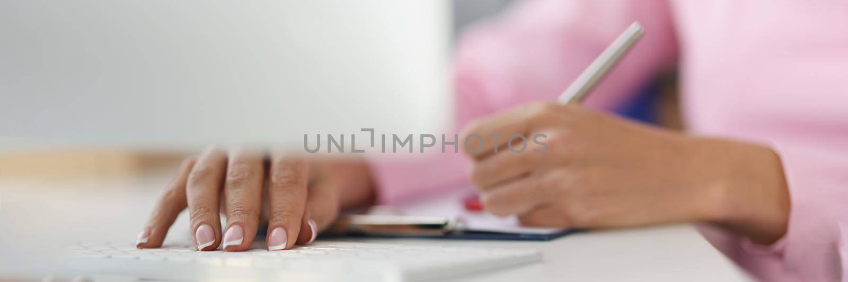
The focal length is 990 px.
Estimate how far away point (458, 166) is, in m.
0.834
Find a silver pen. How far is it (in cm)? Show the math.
Position in the image: (601, 65)
Edges: (563, 103), (641, 25)
Size in pixels = sqrt((641 - 563)^2 + (103 - 25)^2) = 110 px
True size: about 7.0 cm
Depth = focal length * true size / size in pixels = 990 * 7.0 / 110 = 63.0 cm
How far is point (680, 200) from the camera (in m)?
0.584
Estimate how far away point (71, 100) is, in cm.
40.7
